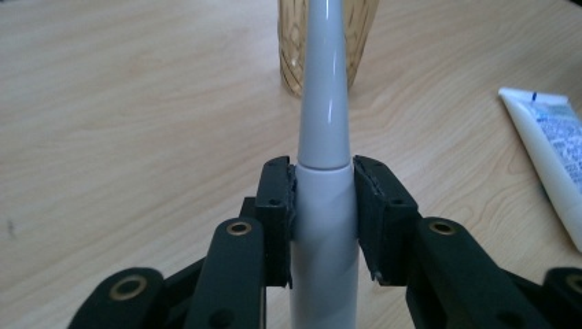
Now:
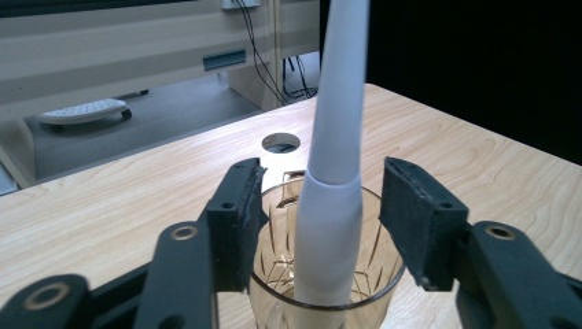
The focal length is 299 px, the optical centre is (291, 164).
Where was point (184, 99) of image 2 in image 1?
out of view
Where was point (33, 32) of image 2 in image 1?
out of view
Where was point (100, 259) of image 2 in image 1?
[157, 34]
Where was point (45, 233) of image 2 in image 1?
[108, 16]
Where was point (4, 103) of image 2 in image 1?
out of view
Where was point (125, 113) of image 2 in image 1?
out of view
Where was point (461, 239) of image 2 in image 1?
on the gripper
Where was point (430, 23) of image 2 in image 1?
out of view
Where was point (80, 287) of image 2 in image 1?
on the gripper
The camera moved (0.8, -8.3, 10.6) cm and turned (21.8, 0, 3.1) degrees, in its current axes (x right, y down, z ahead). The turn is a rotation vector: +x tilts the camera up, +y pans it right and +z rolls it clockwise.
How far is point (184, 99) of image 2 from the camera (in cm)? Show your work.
Match in image 1: out of view, so can't triangulate
Estimated depth ≈ 180.4 cm
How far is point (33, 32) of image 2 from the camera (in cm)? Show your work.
Match in image 1: out of view, so can't triangulate
Estimated depth ≈ 92.7 cm
